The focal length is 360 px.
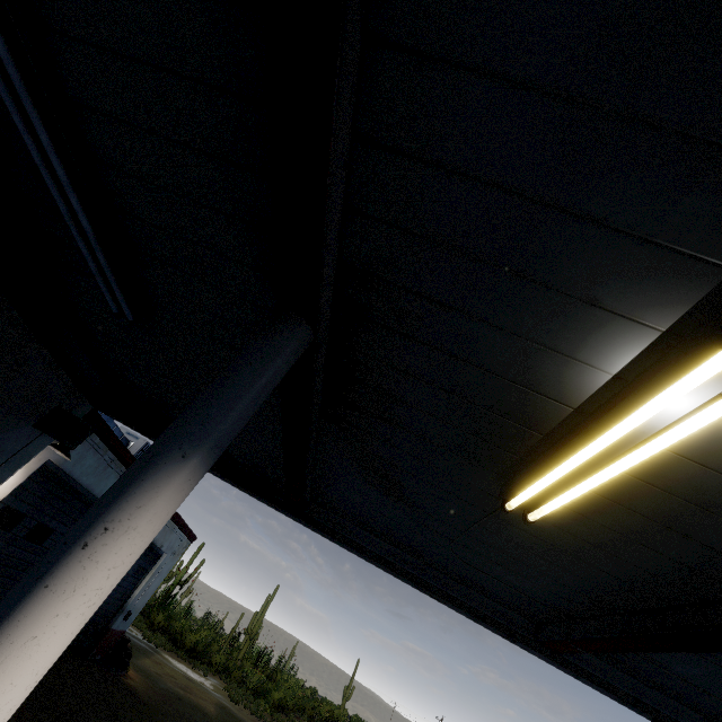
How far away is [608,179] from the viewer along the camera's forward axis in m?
1.31

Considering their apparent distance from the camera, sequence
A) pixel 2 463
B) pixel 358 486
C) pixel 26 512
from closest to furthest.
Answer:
pixel 358 486 < pixel 2 463 < pixel 26 512

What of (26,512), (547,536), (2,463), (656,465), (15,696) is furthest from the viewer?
(26,512)

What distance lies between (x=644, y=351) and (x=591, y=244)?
610mm

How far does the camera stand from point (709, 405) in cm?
160

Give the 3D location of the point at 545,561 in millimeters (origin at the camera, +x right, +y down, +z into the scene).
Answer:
(1776, 1928, 3477)

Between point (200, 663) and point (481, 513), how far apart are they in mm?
35566

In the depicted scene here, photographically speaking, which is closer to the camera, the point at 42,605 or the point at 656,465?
the point at 42,605

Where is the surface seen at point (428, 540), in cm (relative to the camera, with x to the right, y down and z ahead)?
(82, 220, 441)

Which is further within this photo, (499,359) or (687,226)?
(499,359)

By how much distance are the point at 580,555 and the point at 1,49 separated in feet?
16.9

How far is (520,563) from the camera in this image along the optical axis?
12.3ft

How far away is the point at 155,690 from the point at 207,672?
1604 centimetres

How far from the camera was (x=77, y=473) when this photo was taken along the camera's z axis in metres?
7.44

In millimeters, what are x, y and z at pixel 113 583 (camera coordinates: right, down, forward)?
(-944, 849, 1376)

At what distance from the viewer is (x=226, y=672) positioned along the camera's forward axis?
29062mm

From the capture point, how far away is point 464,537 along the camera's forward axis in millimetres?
3900

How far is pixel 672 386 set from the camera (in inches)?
60.7

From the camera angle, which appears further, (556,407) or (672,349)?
(556,407)

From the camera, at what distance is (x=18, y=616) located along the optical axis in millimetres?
1180

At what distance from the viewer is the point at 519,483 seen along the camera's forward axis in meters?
2.60

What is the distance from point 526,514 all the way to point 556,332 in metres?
1.62

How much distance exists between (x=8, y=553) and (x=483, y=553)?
8.78 metres
